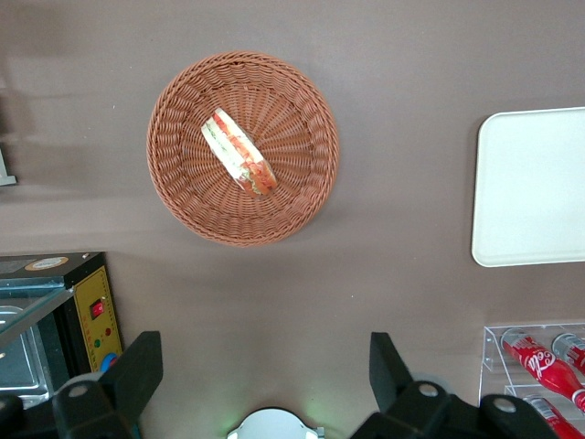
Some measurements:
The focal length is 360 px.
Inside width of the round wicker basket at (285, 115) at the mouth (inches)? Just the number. 10.7
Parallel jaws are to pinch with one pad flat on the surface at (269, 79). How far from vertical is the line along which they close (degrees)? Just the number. 59
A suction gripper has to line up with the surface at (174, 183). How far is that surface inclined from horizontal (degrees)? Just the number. 62
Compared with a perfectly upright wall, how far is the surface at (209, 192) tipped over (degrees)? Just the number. 86
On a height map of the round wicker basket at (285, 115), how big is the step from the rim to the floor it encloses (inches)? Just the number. 1.9
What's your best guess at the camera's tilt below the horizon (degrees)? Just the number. 76
